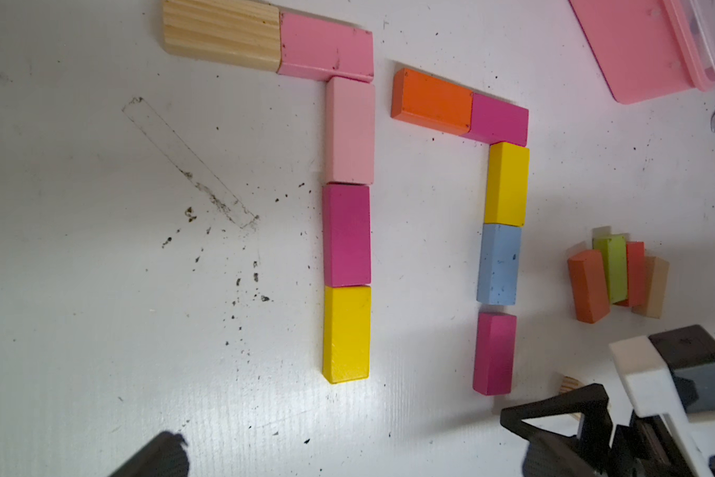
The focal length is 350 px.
[request] Is the magenta block at x=497, y=326 left or right of the gripper, and by how much? Answer in a sentence.
[reply] Relative to the jaws, the side-to-side position of the magenta block at x=497, y=326 is 0.111 m to the right.
[request] which way to nudge the arm for the orange block at x=431, y=102, left or right
Answer in a sentence.
[reply] The side of the gripper that the orange block at x=431, y=102 is on is the right.
[request] The plain wood block at x=217, y=27: how far in front of the fingers, along the direction the hand points? Answer in a sentence.
[reply] The along-axis distance from the fingertips to the plain wood block at x=217, y=27 works out to 0.157 m.
[request] Does the pink block at x=325, y=49 appear on the left or right relative to the tool tip? Answer in a sentence.
[reply] To center on the pink block at x=325, y=49, the arm must translate left.
[request] How far away along the pointing direction is the orange block at x=431, y=102 from the gripper fingertips? Answer in a sentence.
[reply] In the gripper's forward direction, the gap from the tips to the orange block at x=431, y=102 measures 0.202 m.
